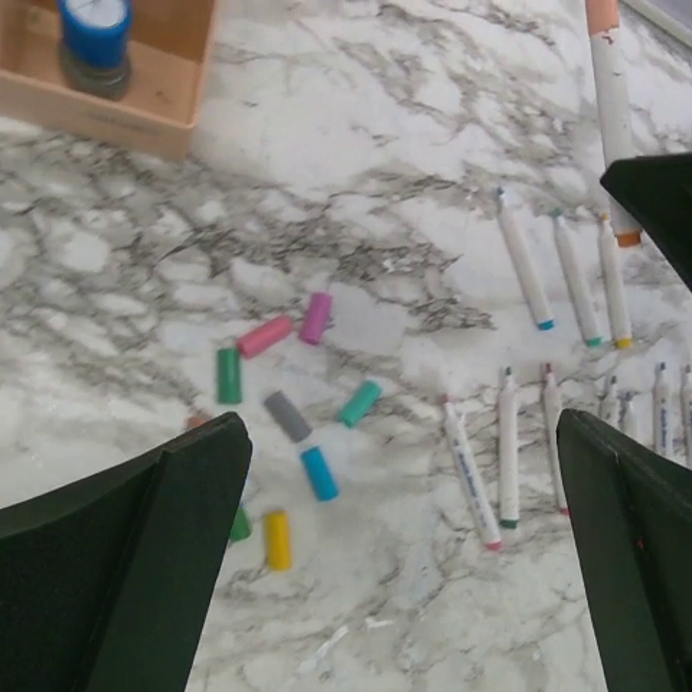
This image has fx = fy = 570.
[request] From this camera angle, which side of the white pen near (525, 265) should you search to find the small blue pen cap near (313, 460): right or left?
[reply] left
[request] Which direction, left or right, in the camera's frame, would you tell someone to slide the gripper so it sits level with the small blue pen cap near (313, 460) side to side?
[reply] left
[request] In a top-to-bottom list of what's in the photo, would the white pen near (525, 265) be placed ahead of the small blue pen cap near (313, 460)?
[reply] yes
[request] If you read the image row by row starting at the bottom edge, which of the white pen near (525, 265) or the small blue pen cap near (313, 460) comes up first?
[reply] the small blue pen cap
